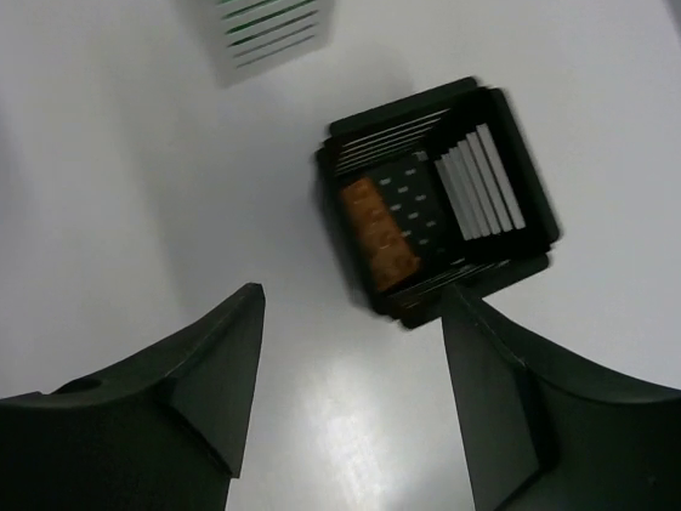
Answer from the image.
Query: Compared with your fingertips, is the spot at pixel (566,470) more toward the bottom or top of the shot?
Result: Bottom
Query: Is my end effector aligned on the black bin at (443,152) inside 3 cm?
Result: No
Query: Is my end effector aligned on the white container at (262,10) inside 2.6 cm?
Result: No
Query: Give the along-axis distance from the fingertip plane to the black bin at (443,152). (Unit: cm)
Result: 12.3
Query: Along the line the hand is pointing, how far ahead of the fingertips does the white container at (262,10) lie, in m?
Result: 0.143
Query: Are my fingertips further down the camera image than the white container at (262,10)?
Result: Yes
